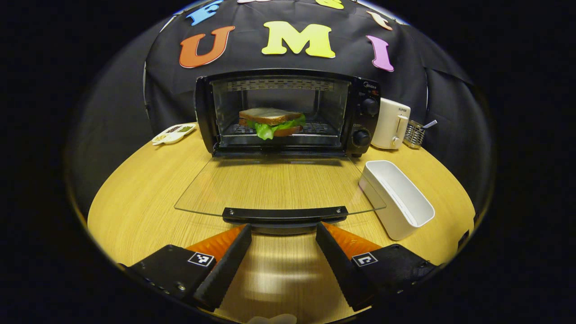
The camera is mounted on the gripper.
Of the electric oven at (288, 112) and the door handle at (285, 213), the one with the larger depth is the electric oven.
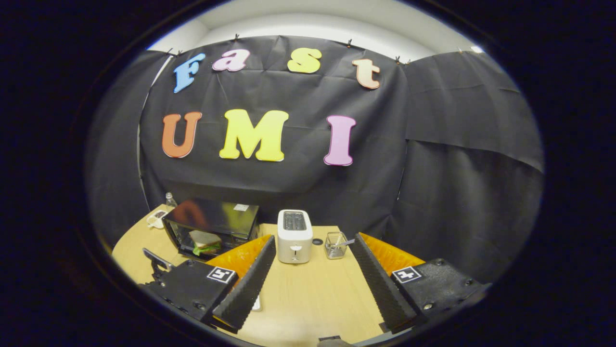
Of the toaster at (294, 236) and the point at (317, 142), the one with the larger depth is the point at (317, 142).
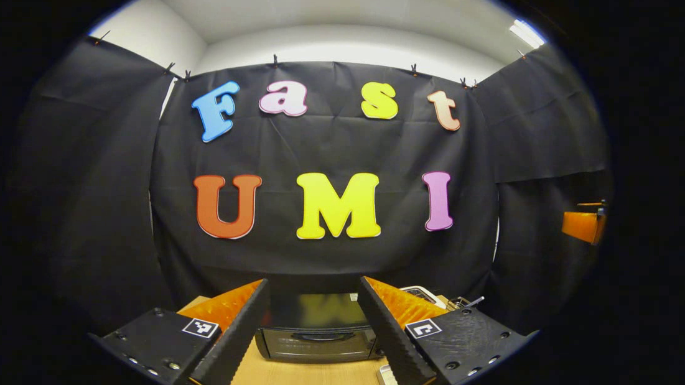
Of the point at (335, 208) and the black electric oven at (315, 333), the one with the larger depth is the point at (335, 208).
